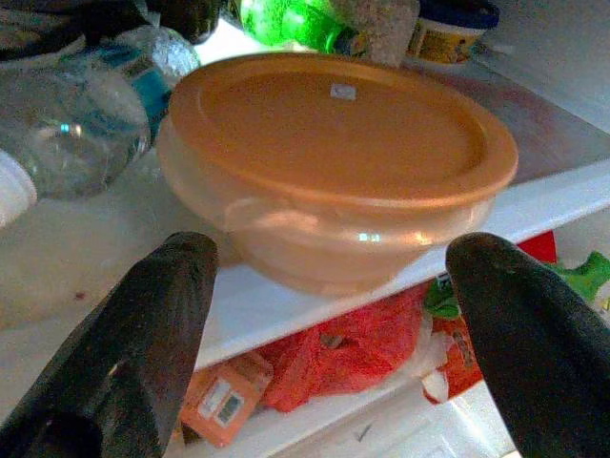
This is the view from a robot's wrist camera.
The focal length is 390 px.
Prompt: Where along the depth axis is pixel (381, 444), counting from the camera? A rough figure will do.
Response: ~0.59m

Prompt: How far are pixel (114, 77) and pixel (381, 444) from each other? A rough figure will do.
Response: ~0.61m

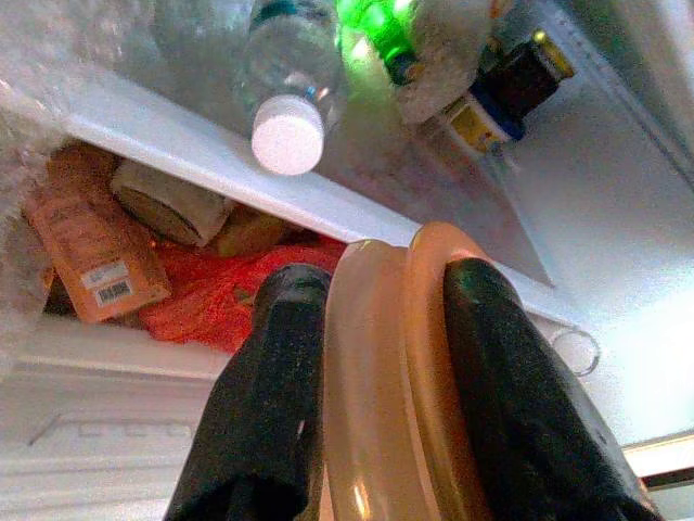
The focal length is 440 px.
Prompt: Where along the depth axis is pixel (590, 47), counting from the camera? A rough figure will do.
Response: ~0.48m

Prompt: How far are pixel (467, 388) and pixel (590, 47) from each other? A rough figure will do.
Response: ~0.54m

